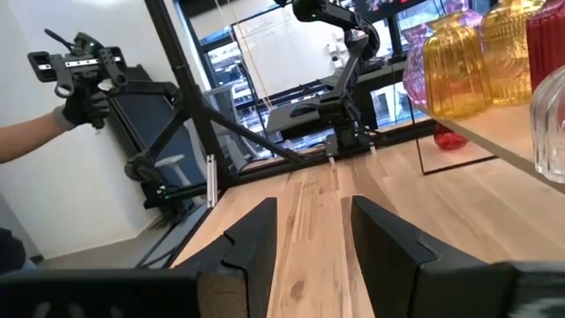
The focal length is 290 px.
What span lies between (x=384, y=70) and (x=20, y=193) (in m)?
3.78

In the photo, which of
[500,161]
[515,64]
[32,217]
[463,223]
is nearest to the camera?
[515,64]

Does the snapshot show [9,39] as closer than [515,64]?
No

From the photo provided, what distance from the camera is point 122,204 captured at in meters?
2.98

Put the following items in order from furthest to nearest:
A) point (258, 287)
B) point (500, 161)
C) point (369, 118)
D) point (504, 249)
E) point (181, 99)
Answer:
point (369, 118), point (181, 99), point (500, 161), point (504, 249), point (258, 287)

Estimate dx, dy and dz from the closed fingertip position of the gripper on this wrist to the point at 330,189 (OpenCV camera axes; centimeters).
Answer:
(7.9, 4.3, 49.8)

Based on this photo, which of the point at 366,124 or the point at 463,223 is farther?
the point at 366,124

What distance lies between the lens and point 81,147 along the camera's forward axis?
275.8 centimetres

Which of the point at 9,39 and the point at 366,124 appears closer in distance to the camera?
the point at 366,124

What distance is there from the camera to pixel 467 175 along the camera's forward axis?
0.48 meters

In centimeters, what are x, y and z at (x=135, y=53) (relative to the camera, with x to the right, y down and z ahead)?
(-171.7, -119.8, 320.7)

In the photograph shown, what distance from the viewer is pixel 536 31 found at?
21.9 centimetres

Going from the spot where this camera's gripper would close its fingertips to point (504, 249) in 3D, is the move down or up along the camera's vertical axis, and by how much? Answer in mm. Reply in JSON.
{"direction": "down", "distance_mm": 81}

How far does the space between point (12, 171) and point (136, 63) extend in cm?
167.0

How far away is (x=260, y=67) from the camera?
3.37 meters

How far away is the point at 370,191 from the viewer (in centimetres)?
54.3

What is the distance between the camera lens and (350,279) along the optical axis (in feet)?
1.15

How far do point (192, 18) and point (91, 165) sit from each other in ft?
6.40

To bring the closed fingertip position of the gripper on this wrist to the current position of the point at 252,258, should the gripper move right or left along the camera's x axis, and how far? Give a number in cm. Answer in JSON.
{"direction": "left", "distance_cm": 1.8}

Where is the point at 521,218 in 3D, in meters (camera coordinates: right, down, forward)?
(0.289, 0.073, 0.353)

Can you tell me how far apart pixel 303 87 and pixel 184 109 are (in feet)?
8.87

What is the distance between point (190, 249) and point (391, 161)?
0.46 metres

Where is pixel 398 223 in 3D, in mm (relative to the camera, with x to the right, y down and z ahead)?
(31, 18, 81)

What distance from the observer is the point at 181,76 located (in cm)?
73.4

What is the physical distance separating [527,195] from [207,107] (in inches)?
26.97

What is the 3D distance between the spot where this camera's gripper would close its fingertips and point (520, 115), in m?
0.28

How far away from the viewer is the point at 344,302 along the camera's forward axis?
32.1 centimetres
